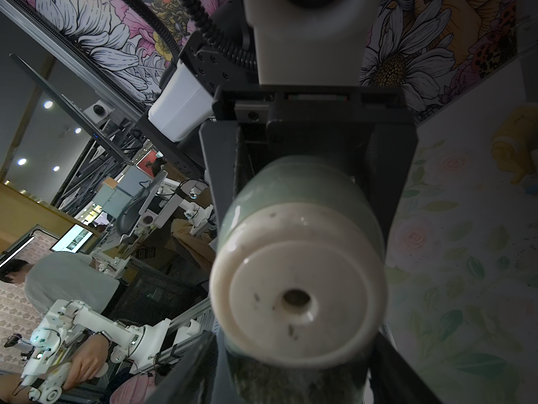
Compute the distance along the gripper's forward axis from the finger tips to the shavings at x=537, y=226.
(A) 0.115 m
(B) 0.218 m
(B) 0.218 m
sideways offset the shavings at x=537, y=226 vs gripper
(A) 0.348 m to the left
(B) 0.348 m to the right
(B) 0.348 m to the right
